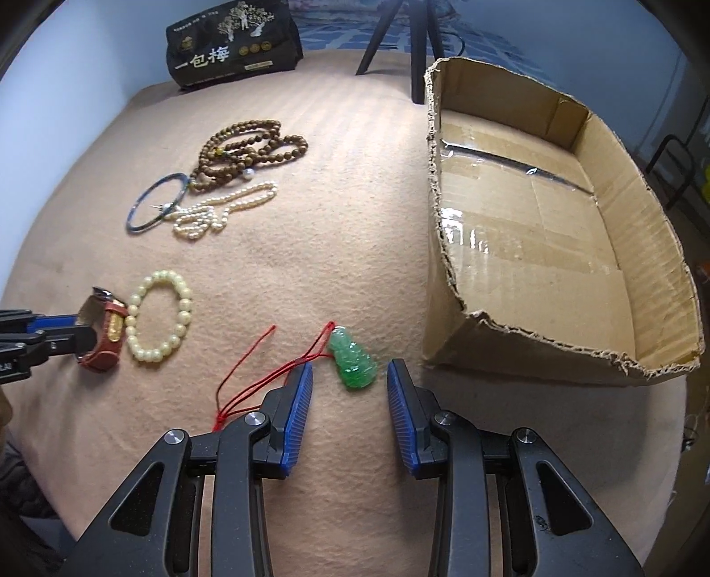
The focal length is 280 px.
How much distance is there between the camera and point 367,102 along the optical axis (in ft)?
0.79

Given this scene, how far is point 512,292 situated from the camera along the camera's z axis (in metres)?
0.13

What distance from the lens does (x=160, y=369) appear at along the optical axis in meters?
0.12

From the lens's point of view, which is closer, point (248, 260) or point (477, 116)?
point (248, 260)

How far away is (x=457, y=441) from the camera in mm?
65

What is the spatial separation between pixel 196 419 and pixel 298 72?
17.12 inches

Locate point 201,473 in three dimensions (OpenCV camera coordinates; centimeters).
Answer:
(-4.6, 5.6, 5.9)

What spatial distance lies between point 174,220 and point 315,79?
0.875 feet

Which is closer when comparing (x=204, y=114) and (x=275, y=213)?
(x=275, y=213)

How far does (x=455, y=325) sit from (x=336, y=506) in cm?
9.5

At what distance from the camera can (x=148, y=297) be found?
0.14 meters

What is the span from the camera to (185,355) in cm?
12.6

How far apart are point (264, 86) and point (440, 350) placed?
1.280 feet

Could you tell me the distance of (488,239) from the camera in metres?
0.14

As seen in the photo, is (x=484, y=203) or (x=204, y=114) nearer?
(x=484, y=203)

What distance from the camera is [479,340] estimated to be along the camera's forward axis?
7.1 centimetres

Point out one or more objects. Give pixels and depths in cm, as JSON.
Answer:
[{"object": "cardboard box", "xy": [556, 231], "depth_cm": 14.8}]

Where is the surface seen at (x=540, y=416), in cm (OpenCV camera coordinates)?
(9.5, 6.4, 10.5)
